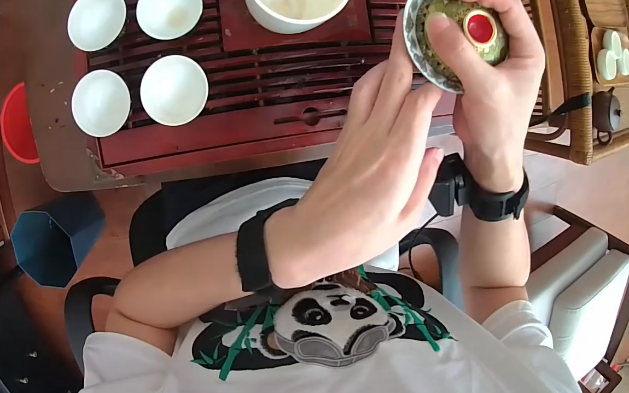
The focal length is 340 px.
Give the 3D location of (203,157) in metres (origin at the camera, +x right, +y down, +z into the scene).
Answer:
(-0.103, -0.035, 0.301)

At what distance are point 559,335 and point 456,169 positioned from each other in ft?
3.999

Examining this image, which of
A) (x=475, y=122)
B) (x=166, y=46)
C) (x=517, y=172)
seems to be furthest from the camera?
(x=166, y=46)

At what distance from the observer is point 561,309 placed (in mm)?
956

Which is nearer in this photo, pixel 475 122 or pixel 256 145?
pixel 475 122

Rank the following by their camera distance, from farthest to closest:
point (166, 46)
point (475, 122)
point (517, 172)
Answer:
point (166, 46) > point (517, 172) > point (475, 122)

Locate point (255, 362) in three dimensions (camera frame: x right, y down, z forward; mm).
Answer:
(-43, 127, 230)

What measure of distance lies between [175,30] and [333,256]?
0.691ft

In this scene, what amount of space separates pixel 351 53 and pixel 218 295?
9.67 inches

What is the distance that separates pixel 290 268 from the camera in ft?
0.680

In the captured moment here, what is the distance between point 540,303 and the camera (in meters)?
0.956

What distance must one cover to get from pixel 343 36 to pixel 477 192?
0.185 m

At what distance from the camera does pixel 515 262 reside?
11.64 inches

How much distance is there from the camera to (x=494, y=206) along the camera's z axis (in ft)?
0.810

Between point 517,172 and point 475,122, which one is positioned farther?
point 517,172

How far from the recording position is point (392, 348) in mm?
231

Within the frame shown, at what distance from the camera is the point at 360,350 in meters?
0.238

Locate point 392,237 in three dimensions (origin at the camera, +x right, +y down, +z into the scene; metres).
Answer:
(0.049, 0.026, 0.207)

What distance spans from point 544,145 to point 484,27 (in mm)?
591

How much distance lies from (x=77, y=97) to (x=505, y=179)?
33.8cm

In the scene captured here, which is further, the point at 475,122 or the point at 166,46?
the point at 166,46

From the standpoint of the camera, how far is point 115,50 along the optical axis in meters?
0.244

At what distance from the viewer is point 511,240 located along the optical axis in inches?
10.93
